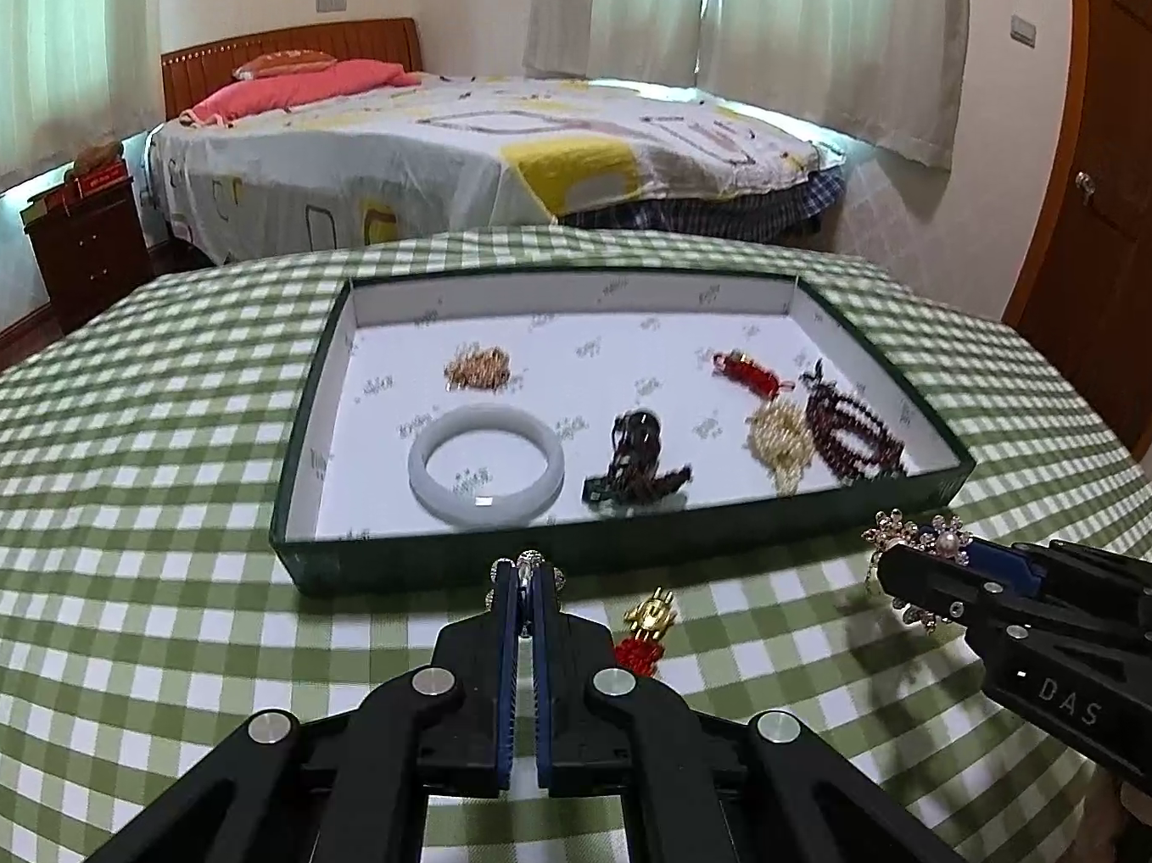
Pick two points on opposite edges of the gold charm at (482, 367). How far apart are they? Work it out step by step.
Real size ≈ 3.5 cm
Endpoints: (445, 367), (509, 368)
Size in the image = √((509 − 445)² + (368 − 367)²) = 64 px
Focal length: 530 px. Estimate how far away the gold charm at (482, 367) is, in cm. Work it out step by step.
Distance from the camera = focal length × real size ÷ size in the image = 530 × 3.5 ÷ 64 = 29.0 cm
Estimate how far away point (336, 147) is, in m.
0.64
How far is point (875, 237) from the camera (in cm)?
134.4
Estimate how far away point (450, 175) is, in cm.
52.6
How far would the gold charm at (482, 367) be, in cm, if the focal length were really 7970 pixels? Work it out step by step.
Distance from the camera = focal length × real size ÷ size in the image = 7970 × 3.5 ÷ 64 = 435.9 cm
